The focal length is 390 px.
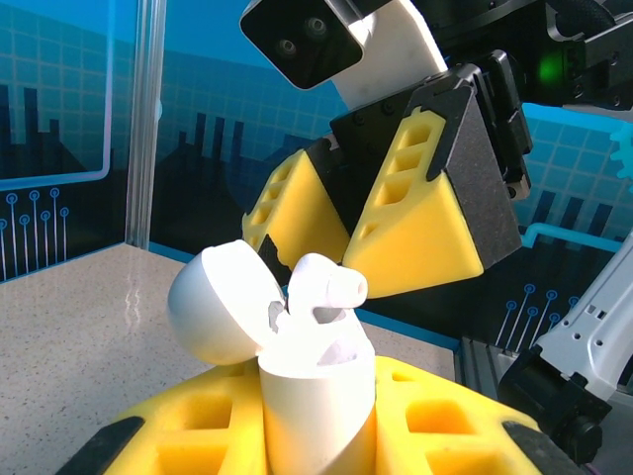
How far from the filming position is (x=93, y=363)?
0.471m

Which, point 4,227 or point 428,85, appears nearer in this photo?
point 428,85

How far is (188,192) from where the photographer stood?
83.1 centimetres

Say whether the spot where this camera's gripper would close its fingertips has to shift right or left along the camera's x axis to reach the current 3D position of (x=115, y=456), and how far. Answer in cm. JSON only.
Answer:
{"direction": "left", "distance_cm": 3.0}

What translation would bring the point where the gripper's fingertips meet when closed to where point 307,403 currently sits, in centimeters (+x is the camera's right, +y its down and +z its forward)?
(-0.3, -0.8, -3.3)

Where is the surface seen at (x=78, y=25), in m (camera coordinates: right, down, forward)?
(-0.395, -0.351, 0.632)

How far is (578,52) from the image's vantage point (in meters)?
0.205

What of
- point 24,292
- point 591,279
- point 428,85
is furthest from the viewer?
point 591,279

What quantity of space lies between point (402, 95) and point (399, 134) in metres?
0.034

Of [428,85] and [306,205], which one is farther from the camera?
[306,205]

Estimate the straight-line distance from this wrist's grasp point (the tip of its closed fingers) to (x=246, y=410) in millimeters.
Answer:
29

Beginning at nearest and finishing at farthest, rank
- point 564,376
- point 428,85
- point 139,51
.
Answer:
point 428,85 → point 564,376 → point 139,51

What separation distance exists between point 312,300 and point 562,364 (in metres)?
0.391

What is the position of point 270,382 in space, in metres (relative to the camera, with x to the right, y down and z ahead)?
(-0.007, 0.024, 0.062)

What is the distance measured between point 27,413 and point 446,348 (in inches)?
23.37

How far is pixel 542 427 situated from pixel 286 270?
34.0 centimetres

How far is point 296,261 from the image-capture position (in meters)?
0.161

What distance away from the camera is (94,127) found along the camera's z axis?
712 millimetres

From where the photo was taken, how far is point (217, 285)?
2.41 inches

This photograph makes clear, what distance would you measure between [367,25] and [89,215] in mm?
767

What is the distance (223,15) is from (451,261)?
76.8 centimetres

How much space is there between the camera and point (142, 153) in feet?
2.665

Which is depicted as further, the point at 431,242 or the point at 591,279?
the point at 591,279

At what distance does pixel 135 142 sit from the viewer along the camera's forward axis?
0.805m

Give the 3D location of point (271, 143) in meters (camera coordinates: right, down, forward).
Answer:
(-0.088, -0.181, 0.750)

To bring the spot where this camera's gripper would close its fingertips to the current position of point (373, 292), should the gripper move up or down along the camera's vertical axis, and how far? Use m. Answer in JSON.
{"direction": "up", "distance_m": 0.018}

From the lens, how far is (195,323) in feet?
0.198
